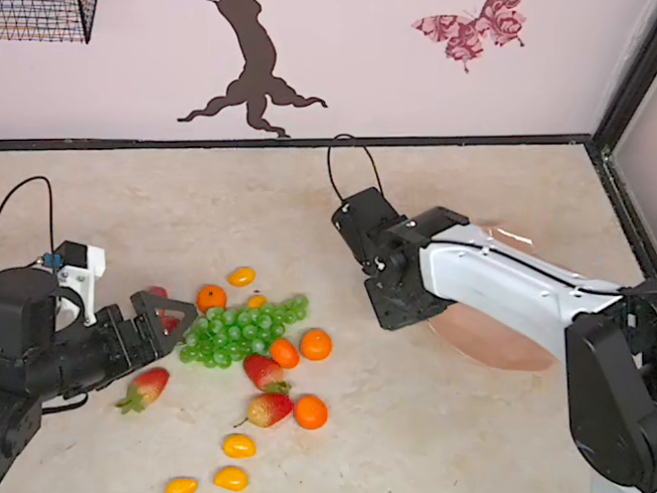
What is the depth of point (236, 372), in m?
0.968
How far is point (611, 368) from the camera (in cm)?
50.8
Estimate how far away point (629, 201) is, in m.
1.220
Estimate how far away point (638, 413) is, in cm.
50.9
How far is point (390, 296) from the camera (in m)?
0.770
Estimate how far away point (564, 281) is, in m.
0.575
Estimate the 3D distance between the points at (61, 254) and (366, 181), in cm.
60.0
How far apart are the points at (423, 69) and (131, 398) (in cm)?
68.8
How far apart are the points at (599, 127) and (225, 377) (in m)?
0.798
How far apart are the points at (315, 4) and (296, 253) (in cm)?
37.1
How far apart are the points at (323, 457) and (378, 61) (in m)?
0.621
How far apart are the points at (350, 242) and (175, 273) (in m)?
0.342
